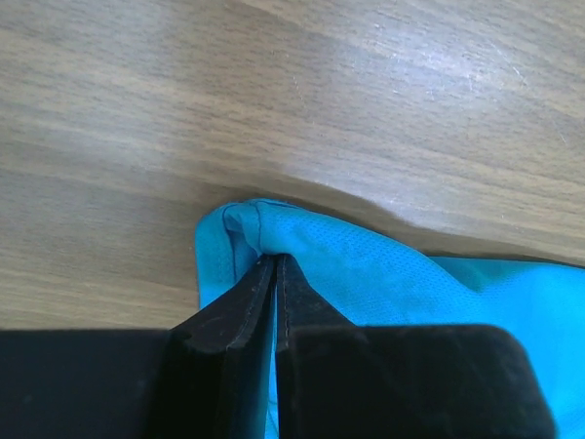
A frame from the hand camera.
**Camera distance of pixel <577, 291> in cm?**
Roughly 17.8 centimetres.

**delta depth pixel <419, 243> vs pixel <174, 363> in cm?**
Roughly 12.4 centimetres.

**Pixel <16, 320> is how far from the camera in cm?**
Roughly 14.7 centimetres.

